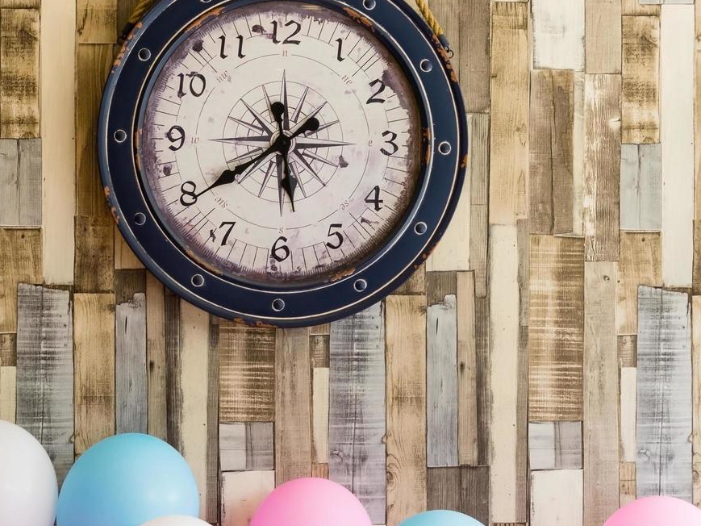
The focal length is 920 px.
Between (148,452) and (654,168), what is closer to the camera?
(148,452)

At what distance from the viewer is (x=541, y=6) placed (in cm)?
209

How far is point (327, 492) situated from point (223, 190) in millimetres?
670

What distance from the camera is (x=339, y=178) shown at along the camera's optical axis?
1985 millimetres

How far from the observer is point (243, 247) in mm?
1966

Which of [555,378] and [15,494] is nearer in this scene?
[15,494]

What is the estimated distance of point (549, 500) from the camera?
2108 millimetres

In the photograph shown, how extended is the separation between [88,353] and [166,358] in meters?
0.17

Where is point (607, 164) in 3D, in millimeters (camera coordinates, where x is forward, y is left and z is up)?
(2112, -575, 220)

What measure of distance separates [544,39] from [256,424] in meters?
1.07

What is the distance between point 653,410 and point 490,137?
72cm

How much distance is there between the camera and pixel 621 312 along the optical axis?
6.96ft

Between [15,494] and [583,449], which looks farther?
[583,449]

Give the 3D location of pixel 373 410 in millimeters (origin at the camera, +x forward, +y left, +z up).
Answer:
(2062, -52, -331)

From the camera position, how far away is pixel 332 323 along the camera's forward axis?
2059 mm

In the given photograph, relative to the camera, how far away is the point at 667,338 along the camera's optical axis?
213 cm

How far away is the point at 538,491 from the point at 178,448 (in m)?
0.82

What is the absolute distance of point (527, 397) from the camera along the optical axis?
6.91 ft

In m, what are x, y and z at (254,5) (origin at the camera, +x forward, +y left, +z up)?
(1.95, 0.20, 0.54)

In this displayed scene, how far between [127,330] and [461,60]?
3.12 ft

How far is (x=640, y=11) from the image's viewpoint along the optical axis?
212 cm
